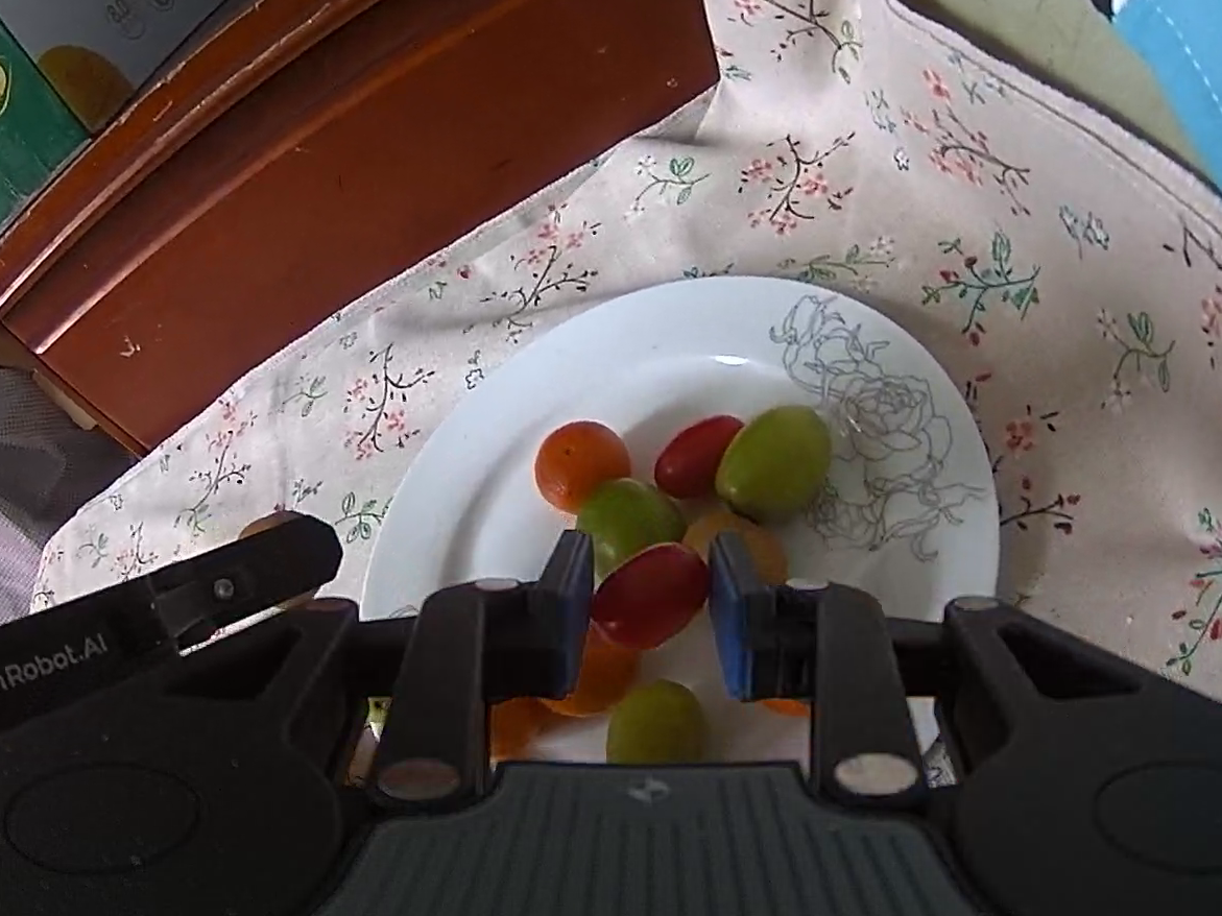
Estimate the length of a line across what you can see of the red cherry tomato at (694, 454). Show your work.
Real span ≈ 2.6 cm
Edge pixels: (675, 497), (711, 417)
Apparent span = √((711 - 675)² + (497 - 417)²) = 88 px
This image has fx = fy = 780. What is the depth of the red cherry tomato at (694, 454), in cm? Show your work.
Depth = focal length · real span / apparent span = 780 · 2.6 / 88 = 23.0 cm
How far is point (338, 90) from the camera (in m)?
0.30
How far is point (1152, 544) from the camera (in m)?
0.17
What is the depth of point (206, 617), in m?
0.14
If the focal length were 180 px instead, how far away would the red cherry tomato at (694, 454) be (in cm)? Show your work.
Depth = focal length · real span / apparent span = 180 · 2.6 / 88 = 5.3 cm
